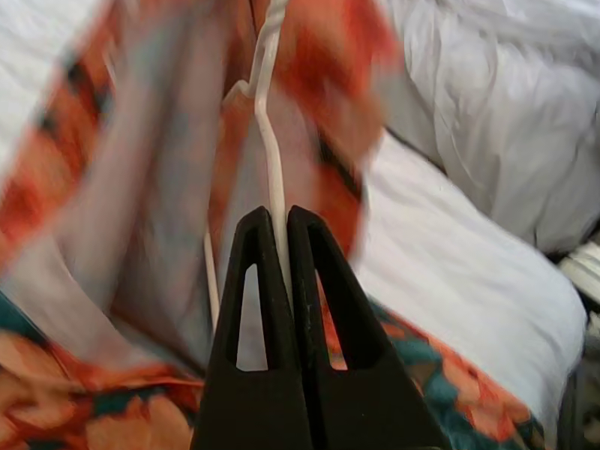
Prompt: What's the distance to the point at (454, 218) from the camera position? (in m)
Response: The depth of the point at (454, 218) is 0.647 m.

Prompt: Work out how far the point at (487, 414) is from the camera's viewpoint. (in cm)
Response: The point at (487, 414) appears at a camera distance of 42.0 cm.

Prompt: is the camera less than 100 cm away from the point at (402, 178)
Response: Yes

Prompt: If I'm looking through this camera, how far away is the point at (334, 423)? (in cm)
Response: From the lens, the point at (334, 423) is about 7.3 cm away.

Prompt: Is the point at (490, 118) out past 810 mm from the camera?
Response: Yes

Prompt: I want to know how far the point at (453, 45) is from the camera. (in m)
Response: The point at (453, 45) lies at roughly 1.281 m from the camera.

